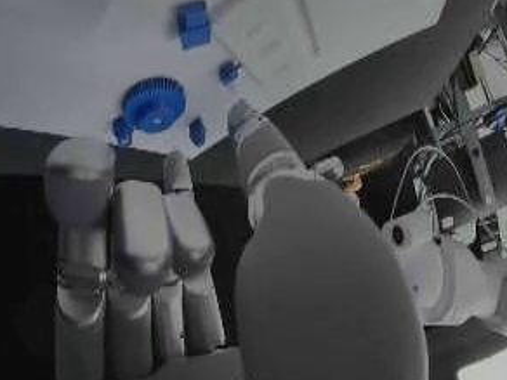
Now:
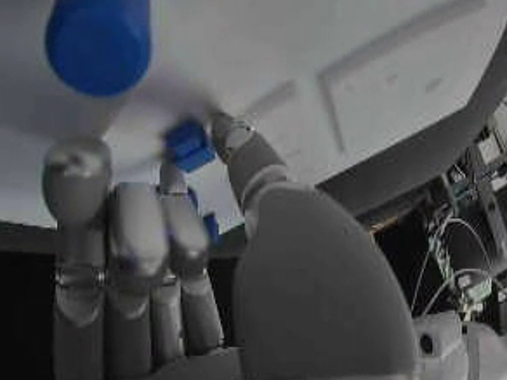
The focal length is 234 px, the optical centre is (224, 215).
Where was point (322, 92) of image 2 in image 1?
out of view
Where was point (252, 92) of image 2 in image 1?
out of view
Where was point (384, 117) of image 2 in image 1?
[353, 17]
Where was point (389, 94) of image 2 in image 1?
out of view
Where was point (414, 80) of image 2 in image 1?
out of view
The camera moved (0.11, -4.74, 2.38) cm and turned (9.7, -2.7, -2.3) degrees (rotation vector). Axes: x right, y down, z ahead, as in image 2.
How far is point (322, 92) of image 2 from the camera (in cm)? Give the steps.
In image 1: out of view, so can't triangulate
Estimated depth ≈ 12.9 cm
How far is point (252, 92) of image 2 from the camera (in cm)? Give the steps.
In image 1: out of view, so can't triangulate
Estimated depth ≈ 12.0 cm
